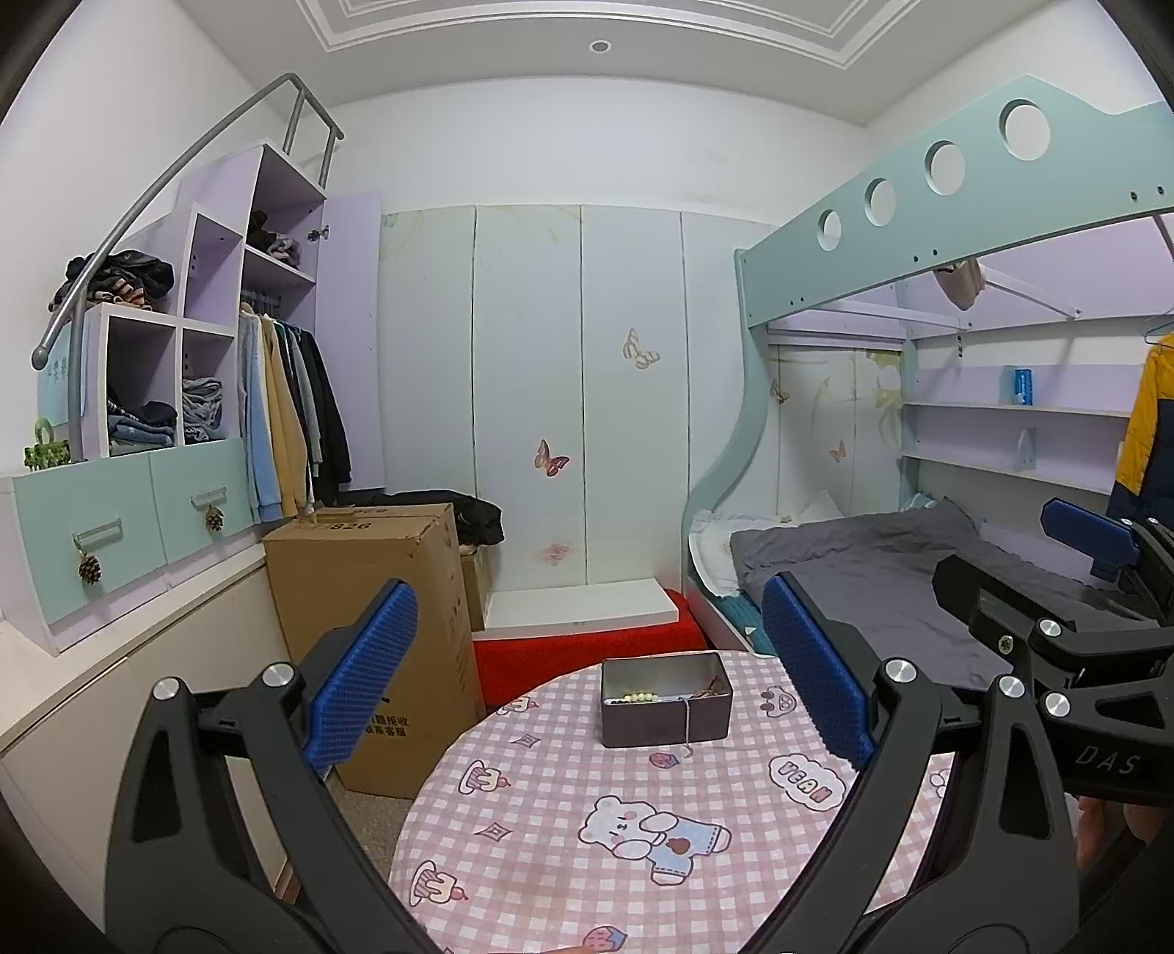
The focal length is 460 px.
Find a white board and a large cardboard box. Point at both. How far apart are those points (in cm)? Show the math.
White board: at (633, 279), depth ≈ 158.9 cm
Large cardboard box: at (328, 561), depth ≈ 86.2 cm
Difference across the image ≈ 114.4 cm
Depth difference = 158.9 - 86.2 = 72.7 cm
Total distance = √(difference across the image² + depth difference²) = √(114.4² + 72.7²) = 135.5 cm
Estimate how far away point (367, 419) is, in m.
1.463
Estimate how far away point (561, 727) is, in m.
0.462
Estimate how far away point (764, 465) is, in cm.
170.5
